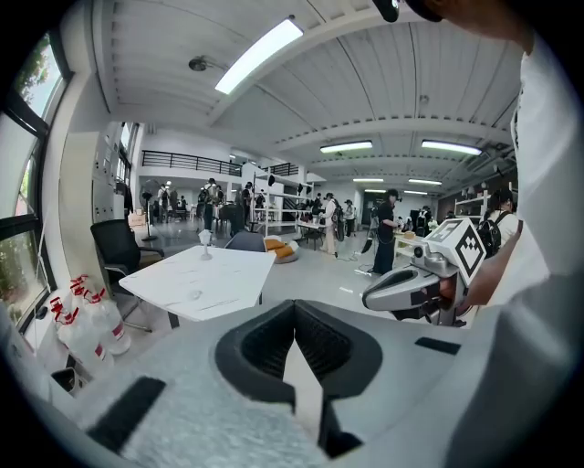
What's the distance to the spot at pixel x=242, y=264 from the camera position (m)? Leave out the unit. 0.79
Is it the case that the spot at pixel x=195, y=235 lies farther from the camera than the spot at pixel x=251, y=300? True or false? true
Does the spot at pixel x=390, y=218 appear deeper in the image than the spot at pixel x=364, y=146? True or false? false
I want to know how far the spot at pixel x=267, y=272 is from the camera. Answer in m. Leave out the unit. 0.72
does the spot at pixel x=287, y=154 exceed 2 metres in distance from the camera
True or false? true
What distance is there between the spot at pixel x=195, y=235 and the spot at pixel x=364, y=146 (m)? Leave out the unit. 4.52
